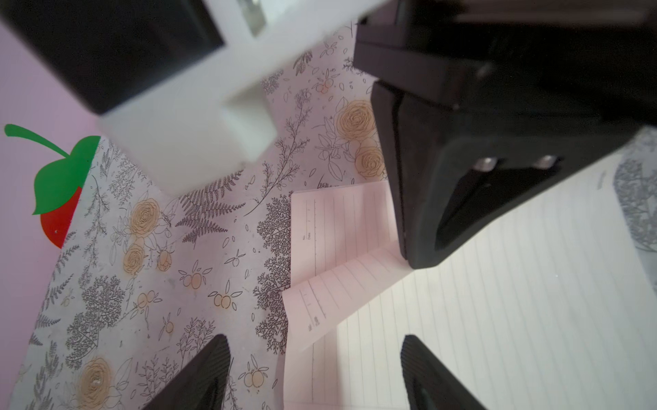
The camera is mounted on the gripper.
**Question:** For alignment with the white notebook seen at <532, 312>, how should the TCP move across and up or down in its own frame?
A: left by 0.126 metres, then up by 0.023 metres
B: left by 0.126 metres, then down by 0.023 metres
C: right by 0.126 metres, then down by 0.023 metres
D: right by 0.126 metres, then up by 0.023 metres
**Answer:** C

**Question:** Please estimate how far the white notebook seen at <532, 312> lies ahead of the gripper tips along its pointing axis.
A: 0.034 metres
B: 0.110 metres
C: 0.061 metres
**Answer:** A

